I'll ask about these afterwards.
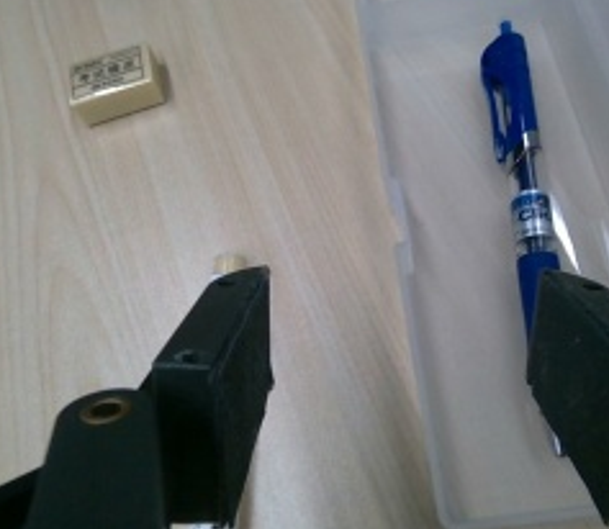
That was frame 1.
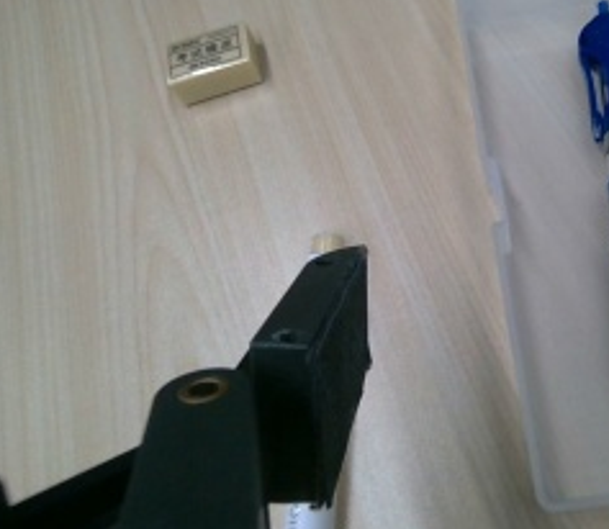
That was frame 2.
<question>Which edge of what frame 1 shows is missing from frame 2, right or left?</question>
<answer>right</answer>
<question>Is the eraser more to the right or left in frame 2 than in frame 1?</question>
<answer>right</answer>
